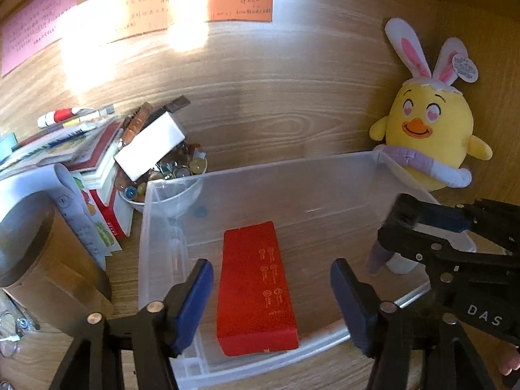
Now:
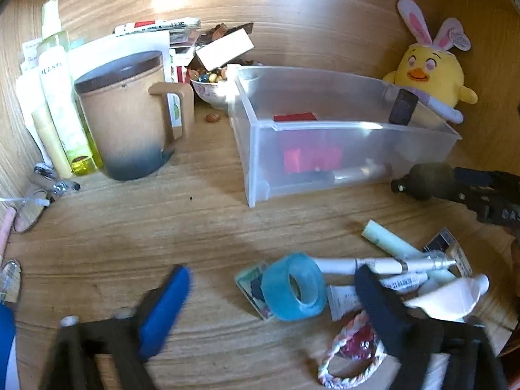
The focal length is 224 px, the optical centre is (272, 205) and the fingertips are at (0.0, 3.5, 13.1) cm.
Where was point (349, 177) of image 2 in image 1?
[311, 346]
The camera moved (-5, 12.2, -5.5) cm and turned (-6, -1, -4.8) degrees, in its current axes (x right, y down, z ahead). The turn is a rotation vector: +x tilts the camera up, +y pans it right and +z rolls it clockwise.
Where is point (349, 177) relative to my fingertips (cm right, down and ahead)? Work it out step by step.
In image 1: (311, 346)
Lens distortion: too large to triangulate
Estimated depth ≈ 20.3 cm
Right of the camera ≈ 7.4 cm
Down from the camera ≈ -2.7 cm
Offset = (right, down, depth) - fingertips = (7.4, -2.7, 20.3) - (0.0, 3.5, 13.1) = (7.4, -6.2, 7.2) cm
Would closing now pinch that exact spot? no
